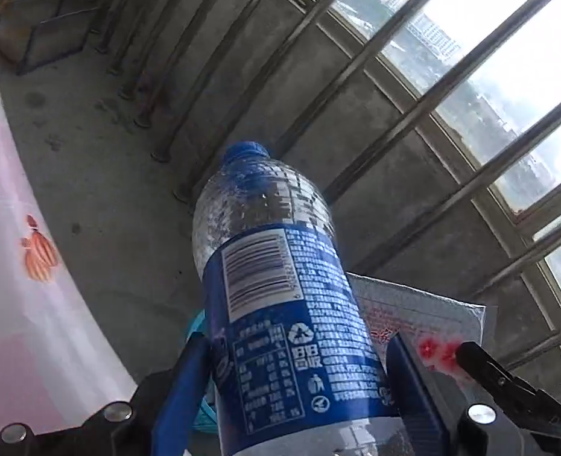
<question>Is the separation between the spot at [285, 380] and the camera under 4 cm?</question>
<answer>No.</answer>
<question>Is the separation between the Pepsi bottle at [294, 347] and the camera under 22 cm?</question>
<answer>Yes.</answer>
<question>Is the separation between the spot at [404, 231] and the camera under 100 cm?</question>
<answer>Yes.</answer>
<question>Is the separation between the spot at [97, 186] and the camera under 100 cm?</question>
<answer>Yes.</answer>
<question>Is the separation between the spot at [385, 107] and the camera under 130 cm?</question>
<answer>Yes.</answer>
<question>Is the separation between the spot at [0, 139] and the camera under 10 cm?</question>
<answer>No.</answer>
